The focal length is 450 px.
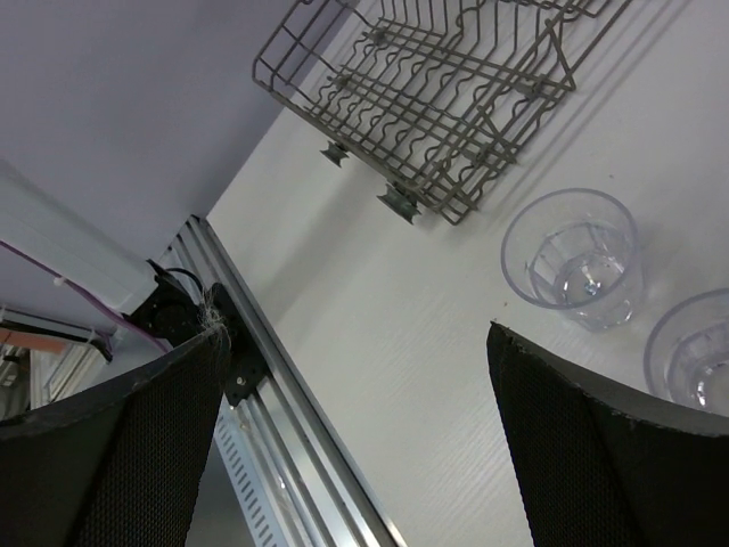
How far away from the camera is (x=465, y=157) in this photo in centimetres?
47.0

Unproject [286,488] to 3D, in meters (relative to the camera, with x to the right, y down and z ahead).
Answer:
(-0.080, 0.224, 0.463)

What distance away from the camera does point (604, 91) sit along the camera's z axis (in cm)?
39.7

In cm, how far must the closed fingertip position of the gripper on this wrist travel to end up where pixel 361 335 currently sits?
32.5

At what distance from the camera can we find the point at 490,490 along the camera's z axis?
13.41 inches

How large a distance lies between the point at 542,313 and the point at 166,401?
12.75 inches

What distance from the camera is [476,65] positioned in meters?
0.505

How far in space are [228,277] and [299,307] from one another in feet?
0.564

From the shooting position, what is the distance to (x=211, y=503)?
528 mm

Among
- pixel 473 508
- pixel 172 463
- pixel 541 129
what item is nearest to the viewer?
pixel 172 463

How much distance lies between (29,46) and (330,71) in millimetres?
404

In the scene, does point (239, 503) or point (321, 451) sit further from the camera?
point (239, 503)

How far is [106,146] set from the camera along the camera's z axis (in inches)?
27.12

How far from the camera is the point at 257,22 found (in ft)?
2.307

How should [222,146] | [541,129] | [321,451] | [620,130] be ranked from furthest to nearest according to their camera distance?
[222,146], [321,451], [541,129], [620,130]

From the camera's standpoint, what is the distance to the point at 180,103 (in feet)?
2.327

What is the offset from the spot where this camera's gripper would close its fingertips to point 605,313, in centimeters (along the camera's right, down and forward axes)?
(18.1, 0.9, 17.8)

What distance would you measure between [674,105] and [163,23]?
65.2 cm

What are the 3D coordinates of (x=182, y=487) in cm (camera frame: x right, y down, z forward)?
(-4.5, 5.3, 11.0)

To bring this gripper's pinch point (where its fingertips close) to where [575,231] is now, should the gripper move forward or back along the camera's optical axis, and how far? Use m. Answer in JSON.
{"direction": "forward", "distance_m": 0.181}

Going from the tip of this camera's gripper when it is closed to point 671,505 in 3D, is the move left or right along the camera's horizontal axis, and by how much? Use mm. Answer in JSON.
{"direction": "right", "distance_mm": 45}

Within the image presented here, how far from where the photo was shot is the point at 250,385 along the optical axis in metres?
0.539

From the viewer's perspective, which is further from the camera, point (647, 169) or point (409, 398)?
point (409, 398)

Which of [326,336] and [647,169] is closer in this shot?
[647,169]

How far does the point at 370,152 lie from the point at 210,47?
0.345 meters

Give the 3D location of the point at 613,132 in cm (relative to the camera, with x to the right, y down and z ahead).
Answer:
(21.5, -12.1, 37.9)

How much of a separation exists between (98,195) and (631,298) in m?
0.759
